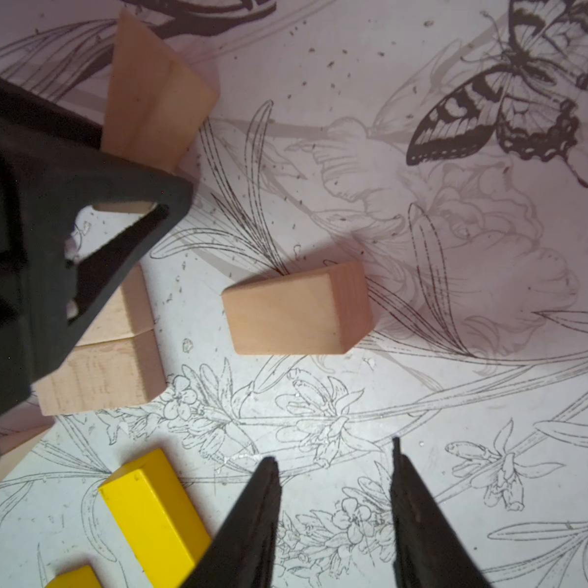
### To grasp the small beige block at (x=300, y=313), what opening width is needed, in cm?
2.9 cm

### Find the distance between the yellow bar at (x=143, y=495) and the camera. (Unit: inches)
6.2 in

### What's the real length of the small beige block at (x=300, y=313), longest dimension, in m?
0.063 m

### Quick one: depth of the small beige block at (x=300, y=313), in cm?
12.8 cm

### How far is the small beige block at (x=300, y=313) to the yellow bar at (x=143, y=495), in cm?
11.7 cm

